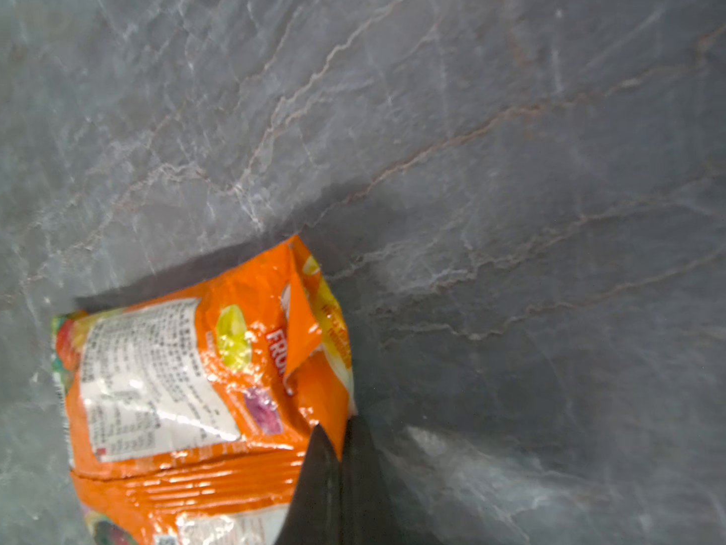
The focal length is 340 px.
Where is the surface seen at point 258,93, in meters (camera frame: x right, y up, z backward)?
(-0.034, 0.054, -0.104)

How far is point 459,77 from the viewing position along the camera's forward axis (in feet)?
0.29

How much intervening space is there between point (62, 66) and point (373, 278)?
0.15 metres

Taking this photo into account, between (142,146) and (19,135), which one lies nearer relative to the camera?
(142,146)

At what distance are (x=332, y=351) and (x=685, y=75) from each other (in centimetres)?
9.9

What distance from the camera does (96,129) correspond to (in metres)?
0.13

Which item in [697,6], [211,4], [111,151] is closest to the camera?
[697,6]

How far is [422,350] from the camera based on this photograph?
0.341ft

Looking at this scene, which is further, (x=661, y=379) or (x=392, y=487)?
(x=392, y=487)

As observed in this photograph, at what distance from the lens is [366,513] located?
64 millimetres

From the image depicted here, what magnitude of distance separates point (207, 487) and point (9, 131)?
0.583 ft

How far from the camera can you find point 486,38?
8.4 centimetres

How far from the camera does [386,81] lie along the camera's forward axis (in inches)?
3.64

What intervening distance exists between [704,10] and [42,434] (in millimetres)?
306

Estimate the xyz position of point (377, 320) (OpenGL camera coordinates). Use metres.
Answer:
(0.004, -0.014, -0.106)

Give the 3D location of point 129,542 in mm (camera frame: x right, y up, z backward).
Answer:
(-85, -91, -119)

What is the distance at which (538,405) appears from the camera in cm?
9.7

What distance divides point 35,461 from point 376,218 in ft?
0.81

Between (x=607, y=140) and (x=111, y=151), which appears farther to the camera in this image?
(x=111, y=151)

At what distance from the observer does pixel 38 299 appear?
159 millimetres

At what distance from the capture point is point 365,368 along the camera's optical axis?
11.1cm

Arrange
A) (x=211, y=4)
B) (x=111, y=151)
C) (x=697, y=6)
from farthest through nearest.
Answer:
(x=111, y=151) > (x=211, y=4) > (x=697, y=6)

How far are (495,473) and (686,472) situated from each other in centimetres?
4.3
